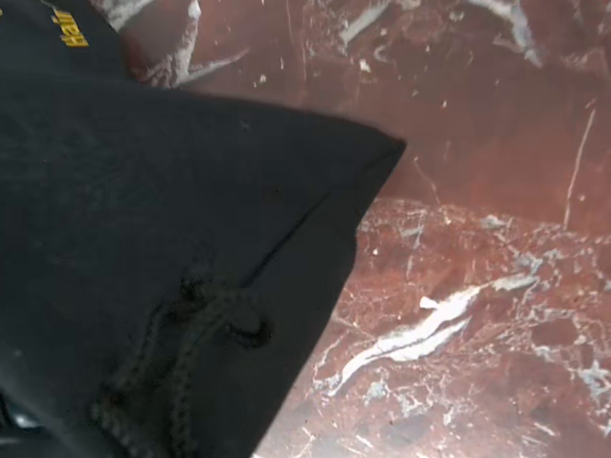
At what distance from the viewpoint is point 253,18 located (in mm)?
329

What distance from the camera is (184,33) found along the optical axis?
33.8 centimetres

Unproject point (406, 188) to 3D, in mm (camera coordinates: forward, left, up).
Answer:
(304, -57, 23)

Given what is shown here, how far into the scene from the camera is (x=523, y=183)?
29.3 cm

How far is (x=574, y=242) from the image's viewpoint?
28.7 centimetres

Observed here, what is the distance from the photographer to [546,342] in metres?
0.287

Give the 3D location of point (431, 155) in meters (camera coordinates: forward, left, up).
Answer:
(0.303, -0.070, 0.041)

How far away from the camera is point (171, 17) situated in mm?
341

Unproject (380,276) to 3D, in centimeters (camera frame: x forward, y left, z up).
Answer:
(30.4, -4.1, -2.6)

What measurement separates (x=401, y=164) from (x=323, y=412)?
147 millimetres

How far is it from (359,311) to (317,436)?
76 mm

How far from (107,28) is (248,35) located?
94mm

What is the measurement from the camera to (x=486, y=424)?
0.289 metres

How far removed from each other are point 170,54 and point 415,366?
252mm

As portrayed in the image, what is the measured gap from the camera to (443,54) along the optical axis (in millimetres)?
305

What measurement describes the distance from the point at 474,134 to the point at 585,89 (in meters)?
0.057

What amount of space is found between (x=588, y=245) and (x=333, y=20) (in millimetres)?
188

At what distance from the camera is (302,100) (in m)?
0.319
